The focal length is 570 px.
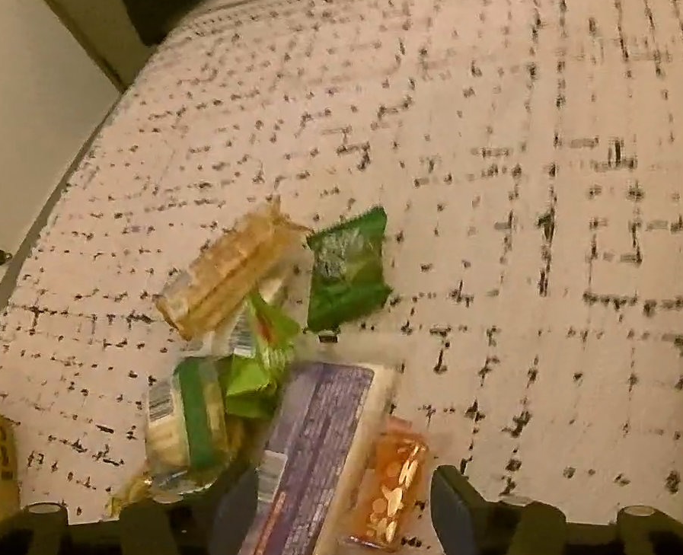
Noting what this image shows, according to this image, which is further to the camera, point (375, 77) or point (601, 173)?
point (375, 77)

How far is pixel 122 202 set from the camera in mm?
478

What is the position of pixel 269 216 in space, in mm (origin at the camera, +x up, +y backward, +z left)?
(35, -321, 40)

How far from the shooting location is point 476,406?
9.17 inches

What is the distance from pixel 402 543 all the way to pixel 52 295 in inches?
14.73

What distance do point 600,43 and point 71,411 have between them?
1.463 feet

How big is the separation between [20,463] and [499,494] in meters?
0.353

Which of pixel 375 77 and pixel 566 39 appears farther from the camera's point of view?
pixel 375 77

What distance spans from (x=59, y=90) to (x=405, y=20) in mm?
1362

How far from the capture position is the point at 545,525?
3.08 inches

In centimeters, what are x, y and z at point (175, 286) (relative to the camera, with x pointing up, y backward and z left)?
(-0.4, -31.2, 9.3)

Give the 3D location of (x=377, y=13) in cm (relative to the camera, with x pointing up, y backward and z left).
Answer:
(23.3, -46.2, -3.1)

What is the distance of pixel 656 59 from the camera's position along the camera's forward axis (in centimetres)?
30.1

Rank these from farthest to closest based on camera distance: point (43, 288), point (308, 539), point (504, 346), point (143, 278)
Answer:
point (43, 288) > point (143, 278) > point (504, 346) > point (308, 539)

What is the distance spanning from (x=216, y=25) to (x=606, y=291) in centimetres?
52.2

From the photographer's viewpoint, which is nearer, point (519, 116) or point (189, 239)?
point (519, 116)

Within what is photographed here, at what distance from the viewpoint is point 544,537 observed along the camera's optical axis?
0.074m

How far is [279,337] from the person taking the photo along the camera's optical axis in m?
0.274

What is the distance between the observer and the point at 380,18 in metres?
0.456

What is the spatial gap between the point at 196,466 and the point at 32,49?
1.546m

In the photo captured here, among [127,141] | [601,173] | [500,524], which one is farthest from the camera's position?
[127,141]

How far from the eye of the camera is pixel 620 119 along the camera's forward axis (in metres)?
0.286

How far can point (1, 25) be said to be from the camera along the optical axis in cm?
124.2
